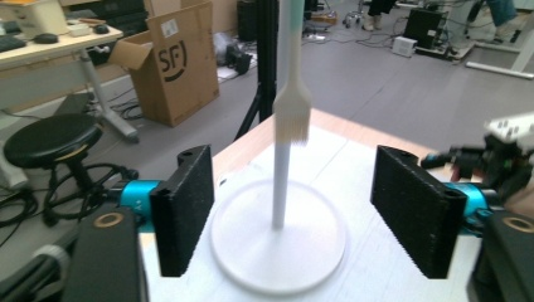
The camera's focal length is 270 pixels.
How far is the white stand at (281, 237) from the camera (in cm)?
41.0
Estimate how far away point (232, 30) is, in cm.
321.4
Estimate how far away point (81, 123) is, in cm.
103.3
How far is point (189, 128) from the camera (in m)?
1.793
